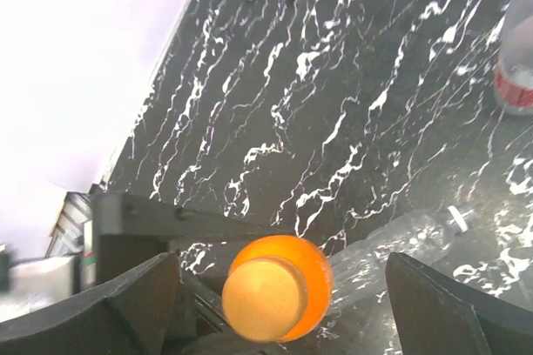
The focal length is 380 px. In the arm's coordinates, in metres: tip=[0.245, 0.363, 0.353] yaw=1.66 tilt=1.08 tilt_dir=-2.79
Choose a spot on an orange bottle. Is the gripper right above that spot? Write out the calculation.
Orange bottle: pixel (276, 293)
Spot straight below the gripper: (407, 264)
Error right in the image ≈ -0.014 m
Error up in the image ≈ -0.015 m
Image right, in the arm's axes = (cos(yaw), sin(yaw)) = (cos(1.66), sin(1.66)) = (-0.089, 0.996)
Image up, in the arm's axes = (-sin(yaw), cos(yaw)) = (-0.996, -0.089)
Move = error right × image right + error up × image up = -0.014 × (-0.089, 0.996) + (-0.015) × (-0.996, -0.089) = (0.016, -0.013) m
New position = tip + move = (0.245, 0.363) + (0.016, -0.013) = (0.261, 0.350) m
Distance to move = √(0.016² + (-0.013)²) = 0.021 m
Lined up (within 0.02 m)? 0.021 ≥ 0.02, so no
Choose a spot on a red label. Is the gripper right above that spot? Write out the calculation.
Red label: pixel (522, 97)
Spot straight below the gripper: (407, 264)
Error right in the image ≈ 0.125 m
Error up in the image ≈ 0.154 m
Image right, in the arm's axes = (cos(yaw), sin(yaw)) = (cos(1.66), sin(1.66)) = (-0.089, 0.996)
Image up, in the arm's axes = (-sin(yaw), cos(yaw)) = (-0.996, -0.089)
Move = error right × image right + error up × image up = 0.125 × (-0.089, 0.996) + 0.154 × (-0.996, -0.089) = (-0.165, 0.111) m
New position = tip + move = (0.245, 0.363) + (-0.165, 0.111) = (0.080, 0.474) m
Distance to move = √((-0.165)² + 0.111²) = 0.199 m
Lined up (within 0.02 m)? 0.199 ≥ 0.02, so no
